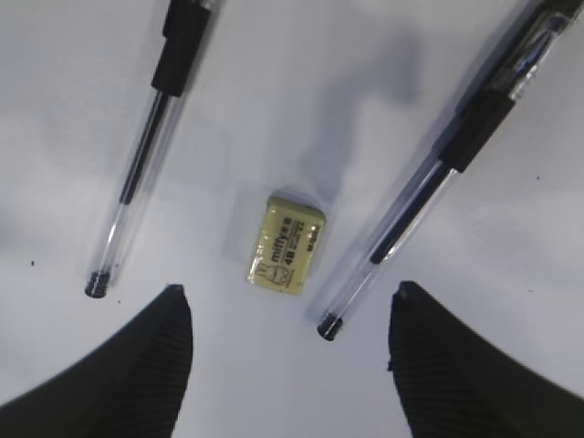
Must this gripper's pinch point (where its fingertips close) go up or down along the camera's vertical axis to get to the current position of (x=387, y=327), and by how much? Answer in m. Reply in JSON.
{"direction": "down", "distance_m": 0.027}

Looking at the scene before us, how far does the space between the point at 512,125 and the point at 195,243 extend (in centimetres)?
12.5

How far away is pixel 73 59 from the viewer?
0.152 meters

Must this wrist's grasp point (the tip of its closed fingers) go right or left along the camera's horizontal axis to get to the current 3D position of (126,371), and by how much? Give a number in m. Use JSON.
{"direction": "left", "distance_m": 0.027}

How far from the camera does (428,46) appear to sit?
0.154 meters

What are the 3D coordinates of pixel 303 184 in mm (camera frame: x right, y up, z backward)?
(4, 6, -167)

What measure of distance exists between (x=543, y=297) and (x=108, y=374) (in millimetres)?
173

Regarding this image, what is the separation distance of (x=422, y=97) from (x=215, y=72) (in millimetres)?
73

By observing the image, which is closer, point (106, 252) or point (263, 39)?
point (263, 39)

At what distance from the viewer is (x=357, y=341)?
0.190m

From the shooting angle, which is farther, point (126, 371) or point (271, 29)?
point (271, 29)

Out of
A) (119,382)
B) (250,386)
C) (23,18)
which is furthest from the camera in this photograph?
(250,386)

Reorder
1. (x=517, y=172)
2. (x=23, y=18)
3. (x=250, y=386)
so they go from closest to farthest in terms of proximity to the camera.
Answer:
(x=23, y=18) < (x=517, y=172) < (x=250, y=386)

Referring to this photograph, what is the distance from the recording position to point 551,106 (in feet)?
0.530

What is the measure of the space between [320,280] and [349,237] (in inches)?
0.85

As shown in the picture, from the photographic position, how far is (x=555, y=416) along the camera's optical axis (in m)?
0.063

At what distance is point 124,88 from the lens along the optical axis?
0.155 m

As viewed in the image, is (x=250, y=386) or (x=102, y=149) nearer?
(x=102, y=149)

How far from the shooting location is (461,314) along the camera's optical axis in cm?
18.6

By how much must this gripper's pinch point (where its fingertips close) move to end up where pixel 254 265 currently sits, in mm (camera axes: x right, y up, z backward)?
(-13, 2, -43)

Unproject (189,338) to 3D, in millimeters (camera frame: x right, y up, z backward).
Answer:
(-26, -34, -111)

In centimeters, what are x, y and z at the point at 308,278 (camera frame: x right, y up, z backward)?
(0.6, -3.1, -18.0)

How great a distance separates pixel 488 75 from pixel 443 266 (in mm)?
74

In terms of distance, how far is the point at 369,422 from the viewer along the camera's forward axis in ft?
0.666

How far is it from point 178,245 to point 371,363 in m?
0.096

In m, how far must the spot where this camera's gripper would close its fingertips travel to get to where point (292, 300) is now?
0.063

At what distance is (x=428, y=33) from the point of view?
0.501 ft
